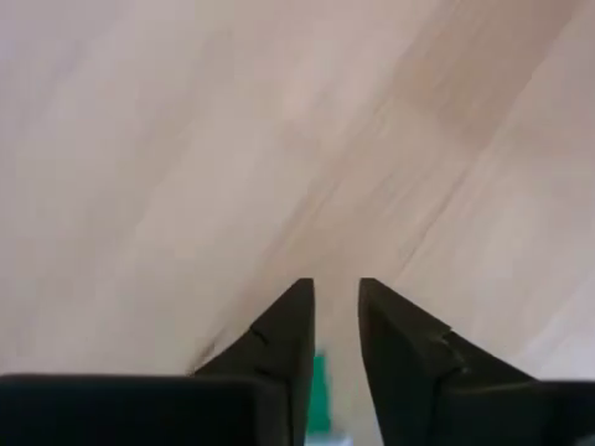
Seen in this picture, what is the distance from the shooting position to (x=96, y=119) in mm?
141

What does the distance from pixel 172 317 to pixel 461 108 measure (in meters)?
0.14

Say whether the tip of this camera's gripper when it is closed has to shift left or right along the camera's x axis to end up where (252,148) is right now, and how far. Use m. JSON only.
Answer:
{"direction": "left", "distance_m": 0.027}

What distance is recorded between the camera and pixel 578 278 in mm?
161

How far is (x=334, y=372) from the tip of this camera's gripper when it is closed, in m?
0.05

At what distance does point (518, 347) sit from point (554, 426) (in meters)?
0.14

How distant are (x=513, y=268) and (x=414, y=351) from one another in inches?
4.46

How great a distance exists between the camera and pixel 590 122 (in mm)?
163

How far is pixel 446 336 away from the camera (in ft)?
0.23

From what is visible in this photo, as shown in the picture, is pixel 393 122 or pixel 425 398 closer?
pixel 425 398

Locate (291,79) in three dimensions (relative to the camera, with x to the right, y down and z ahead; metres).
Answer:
(-0.002, -0.053, 0.149)

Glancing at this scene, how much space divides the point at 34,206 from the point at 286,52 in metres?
0.10

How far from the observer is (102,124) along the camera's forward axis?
0.14 metres

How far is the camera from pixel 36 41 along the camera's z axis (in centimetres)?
14.0

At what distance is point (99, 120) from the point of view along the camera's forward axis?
0.14 metres

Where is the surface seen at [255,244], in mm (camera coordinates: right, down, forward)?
(-15, 8, 146)

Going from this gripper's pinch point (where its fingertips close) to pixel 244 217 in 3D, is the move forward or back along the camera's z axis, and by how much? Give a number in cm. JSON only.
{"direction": "forward", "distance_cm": 3.7}

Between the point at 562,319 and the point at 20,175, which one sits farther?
the point at 562,319

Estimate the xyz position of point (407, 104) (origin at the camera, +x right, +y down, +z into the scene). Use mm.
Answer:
(42, -45, 154)

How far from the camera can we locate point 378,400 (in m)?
0.09

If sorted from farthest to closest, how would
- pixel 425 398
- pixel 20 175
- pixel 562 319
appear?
pixel 562 319
pixel 20 175
pixel 425 398

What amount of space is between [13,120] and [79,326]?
0.07m

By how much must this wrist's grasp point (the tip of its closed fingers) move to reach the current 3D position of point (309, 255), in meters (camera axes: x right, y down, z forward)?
(-0.006, -0.008, 0.039)

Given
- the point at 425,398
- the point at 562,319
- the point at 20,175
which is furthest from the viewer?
the point at 562,319

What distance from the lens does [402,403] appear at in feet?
0.23

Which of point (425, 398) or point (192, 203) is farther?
point (192, 203)

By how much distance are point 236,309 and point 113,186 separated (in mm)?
62
